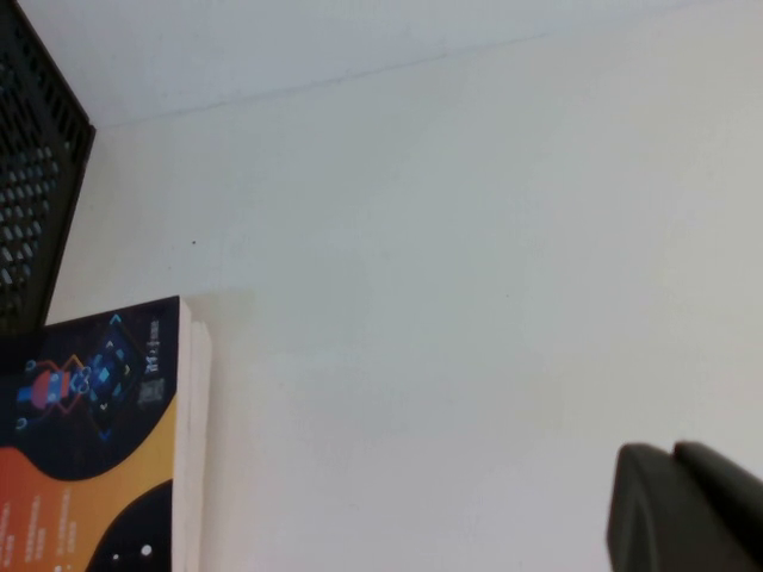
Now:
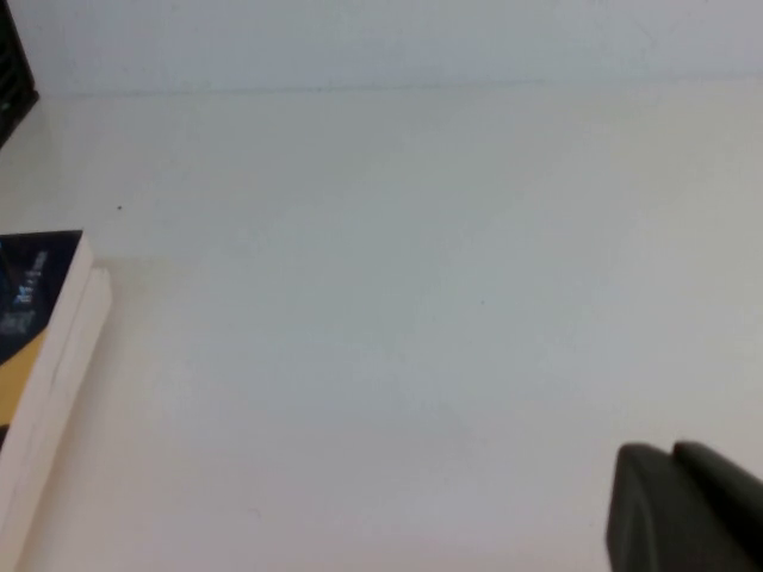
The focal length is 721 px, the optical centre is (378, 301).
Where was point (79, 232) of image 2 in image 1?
[177, 298]
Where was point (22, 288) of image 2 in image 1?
[148, 359]
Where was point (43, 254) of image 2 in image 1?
[155, 323]
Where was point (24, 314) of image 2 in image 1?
[156, 382]
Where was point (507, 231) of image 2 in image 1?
[526, 217]
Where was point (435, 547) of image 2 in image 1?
[493, 520]
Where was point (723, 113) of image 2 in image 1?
[722, 46]
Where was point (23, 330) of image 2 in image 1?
[159, 397]
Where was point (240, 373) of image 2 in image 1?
[323, 390]
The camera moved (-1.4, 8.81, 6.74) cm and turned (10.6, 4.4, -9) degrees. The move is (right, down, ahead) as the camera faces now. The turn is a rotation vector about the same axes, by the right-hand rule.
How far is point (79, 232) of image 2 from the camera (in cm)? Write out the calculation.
Same point in image 1: (177, 298)
Lens distortion: small
With the camera's turn undone = (177, 298) rotated by (-10.6, -4.4, 9) degrees = (105, 397)
Parallax in y = 397 − 232 = 165 px
Pixels from centre = 397 − 301 = 96 px
Depth = (focal length × move down − pixels from centre × move ahead) / parallax = (721 × 8.81 − 96 × 6.74) / 165 = (6352.01 − 647.04) / 165 = 5704.97 / 165 = 34.6 cm
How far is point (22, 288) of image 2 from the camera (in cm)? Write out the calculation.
Same point in image 1: (148, 359)
Lens distortion: small
With the camera's turn undone = (148, 359) rotated by (-10.6, -4.4, 9) degrees = (60, 456)
Parallax in y = 456 − 288 = 168 px
Pixels from centre = 456 − 301 = 155 px
Depth = (focal length × move down − pixels from centre × move ahead) / parallax = (721 × 8.81 − 155 × 6.74) / 168 = (6352.01 − 1044.7) / 168 = 5307.31 / 168 = 31.6 cm
